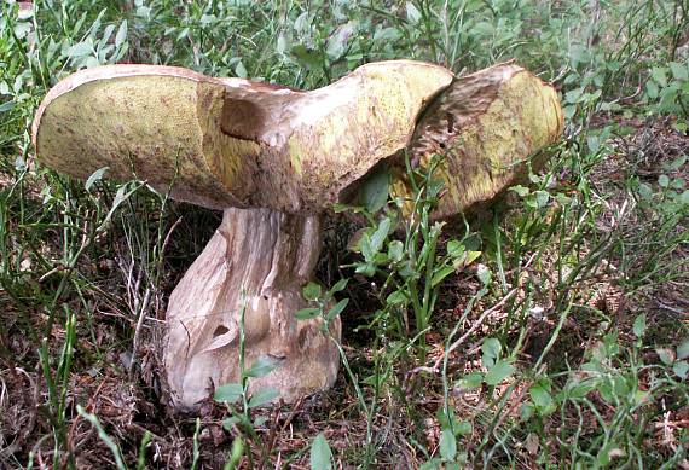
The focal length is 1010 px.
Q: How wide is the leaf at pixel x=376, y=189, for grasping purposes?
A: 1.1 cm
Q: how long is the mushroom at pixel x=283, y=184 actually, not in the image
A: 22.0 cm
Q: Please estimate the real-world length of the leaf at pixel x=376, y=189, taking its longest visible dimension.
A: 2.1 cm
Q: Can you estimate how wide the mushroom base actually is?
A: 8.3 cm
